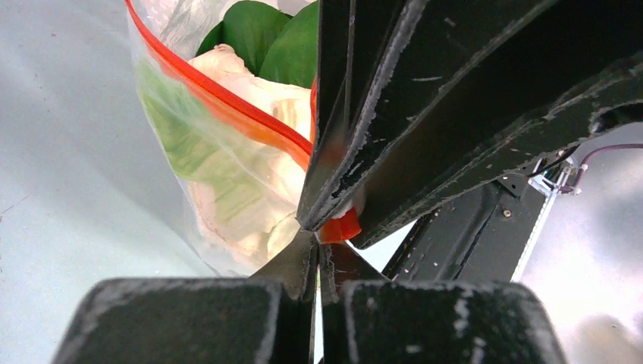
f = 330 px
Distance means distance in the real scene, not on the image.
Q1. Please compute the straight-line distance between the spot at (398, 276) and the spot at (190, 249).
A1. Roughly 22.0 centimetres

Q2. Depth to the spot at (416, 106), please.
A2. Roughly 6.8 centimetres

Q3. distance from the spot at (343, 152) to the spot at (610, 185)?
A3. Roughly 59.4 centimetres

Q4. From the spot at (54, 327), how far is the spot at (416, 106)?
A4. Roughly 34.8 centimetres

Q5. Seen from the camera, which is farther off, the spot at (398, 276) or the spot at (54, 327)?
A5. The spot at (398, 276)

